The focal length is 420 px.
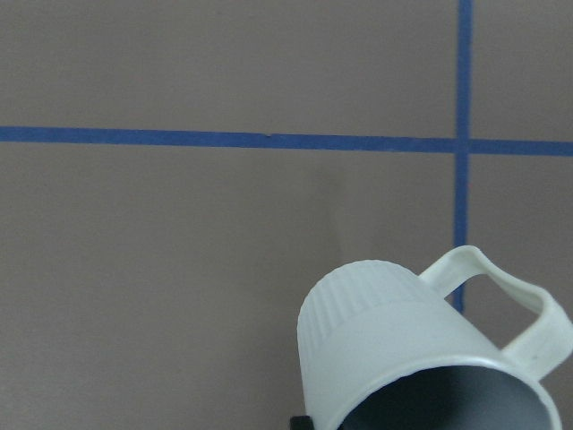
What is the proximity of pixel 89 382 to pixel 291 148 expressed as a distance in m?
0.213

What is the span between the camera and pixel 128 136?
0.903 feet

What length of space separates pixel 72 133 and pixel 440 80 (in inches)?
9.73

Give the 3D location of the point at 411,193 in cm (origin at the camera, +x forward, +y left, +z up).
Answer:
(28.6, -8.5, 1.6)

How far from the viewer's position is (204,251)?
0.929ft

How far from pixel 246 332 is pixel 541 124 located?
9.80 inches

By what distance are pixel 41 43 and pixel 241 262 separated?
19.2 centimetres

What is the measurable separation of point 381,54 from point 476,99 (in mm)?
72

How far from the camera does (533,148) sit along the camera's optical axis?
288mm

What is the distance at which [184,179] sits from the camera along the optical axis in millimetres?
279

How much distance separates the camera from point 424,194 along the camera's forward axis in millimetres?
286

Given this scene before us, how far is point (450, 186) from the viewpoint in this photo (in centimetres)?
28.7

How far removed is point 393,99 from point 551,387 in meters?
0.237

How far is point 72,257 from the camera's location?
11.01 inches

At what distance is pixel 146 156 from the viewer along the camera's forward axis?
277mm

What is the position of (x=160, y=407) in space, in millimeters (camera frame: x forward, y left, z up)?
(290, 88, -132)

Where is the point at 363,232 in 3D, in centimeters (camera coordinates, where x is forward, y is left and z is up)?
(28.7, -5.2, -1.0)

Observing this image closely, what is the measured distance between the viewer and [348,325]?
5.93 inches
